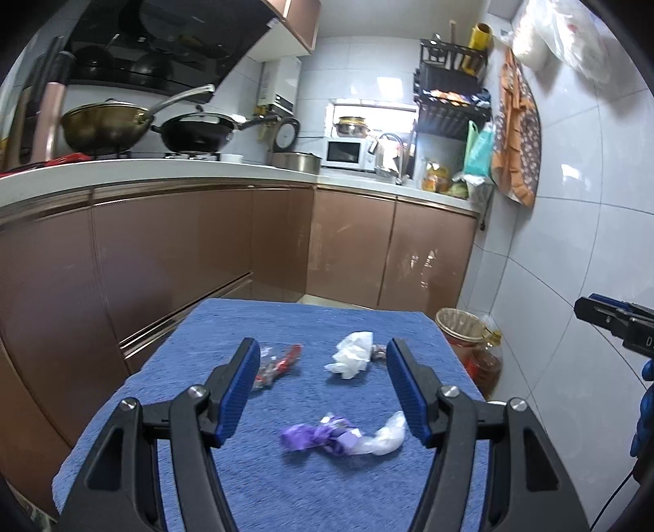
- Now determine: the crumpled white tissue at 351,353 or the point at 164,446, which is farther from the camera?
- The crumpled white tissue at 351,353.
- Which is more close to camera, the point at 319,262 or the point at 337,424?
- The point at 337,424.
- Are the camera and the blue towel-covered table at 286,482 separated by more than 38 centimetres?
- No.
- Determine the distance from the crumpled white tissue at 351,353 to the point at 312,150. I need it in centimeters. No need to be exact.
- 178 centimetres.
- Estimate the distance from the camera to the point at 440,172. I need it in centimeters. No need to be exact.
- 149 centimetres.
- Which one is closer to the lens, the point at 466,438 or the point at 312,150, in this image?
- The point at 466,438.
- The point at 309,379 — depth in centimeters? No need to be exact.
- 39 centimetres.
